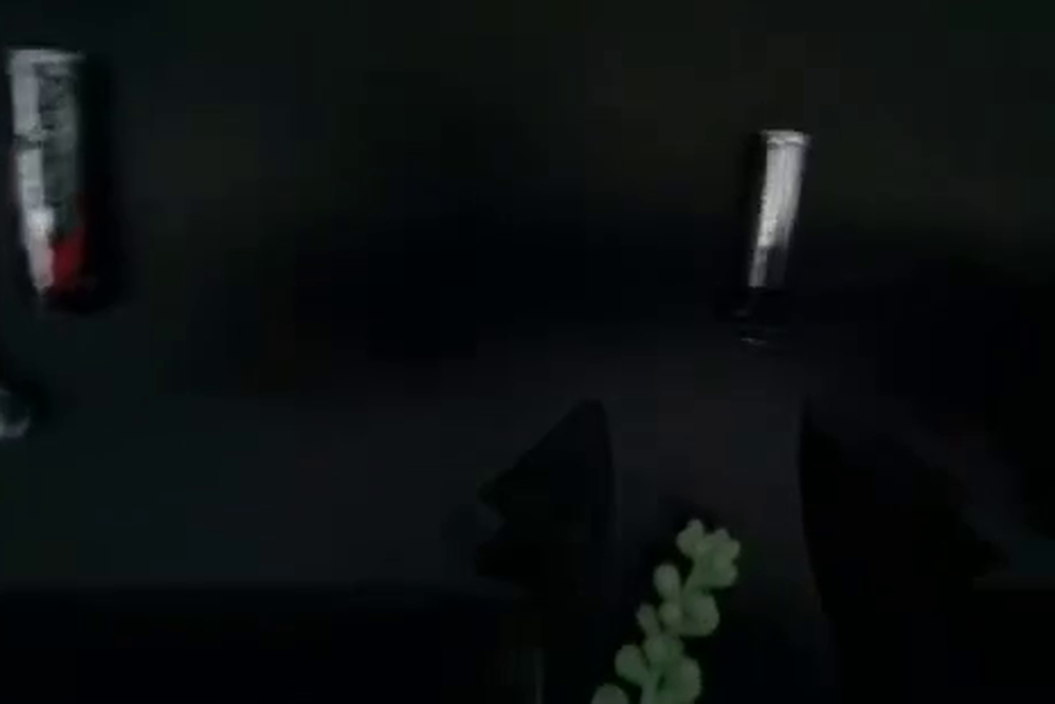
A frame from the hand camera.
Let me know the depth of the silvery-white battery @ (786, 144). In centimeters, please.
about 15.3 centimeters
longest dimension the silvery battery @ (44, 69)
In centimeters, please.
about 4.2 centimeters
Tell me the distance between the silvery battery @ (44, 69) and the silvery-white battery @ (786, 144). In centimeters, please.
about 13.4 centimeters
